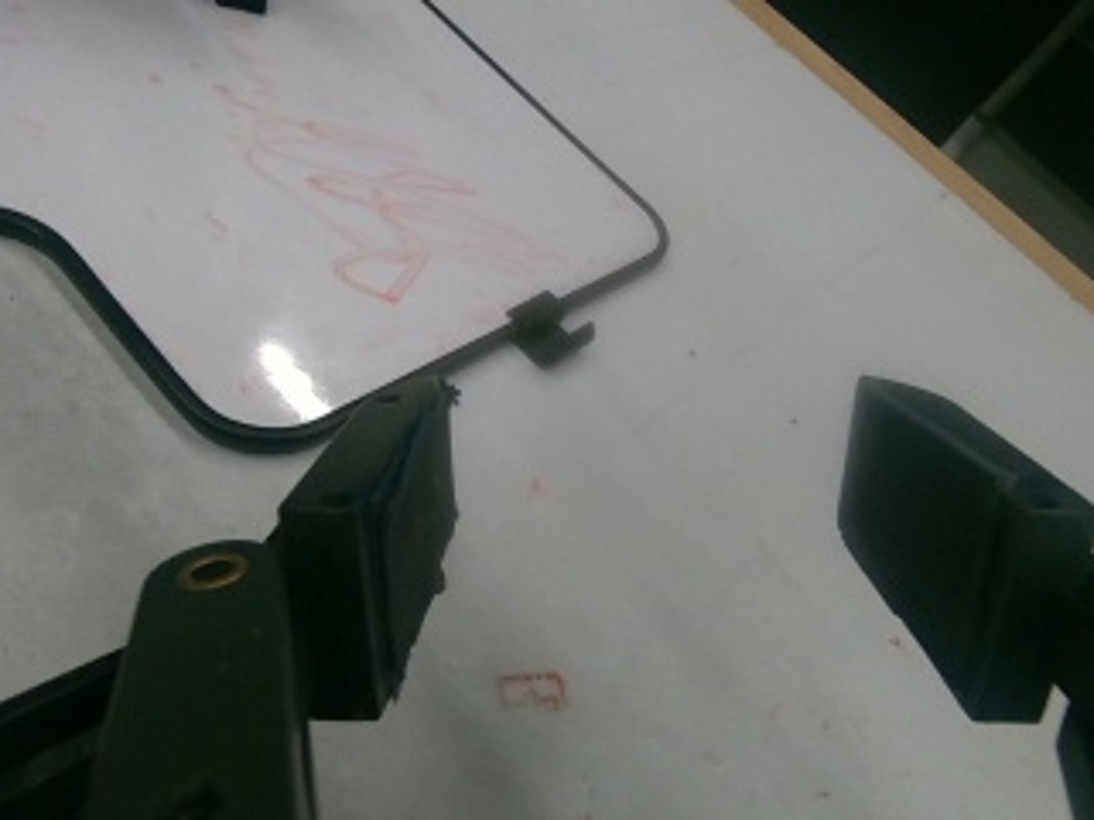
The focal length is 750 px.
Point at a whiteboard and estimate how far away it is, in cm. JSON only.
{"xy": [316, 196], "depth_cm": 19.3}
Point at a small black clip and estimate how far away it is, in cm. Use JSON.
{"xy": [545, 339], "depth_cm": 19.7}
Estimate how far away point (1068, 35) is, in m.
1.321
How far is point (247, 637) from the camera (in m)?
0.060
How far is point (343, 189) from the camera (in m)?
0.198
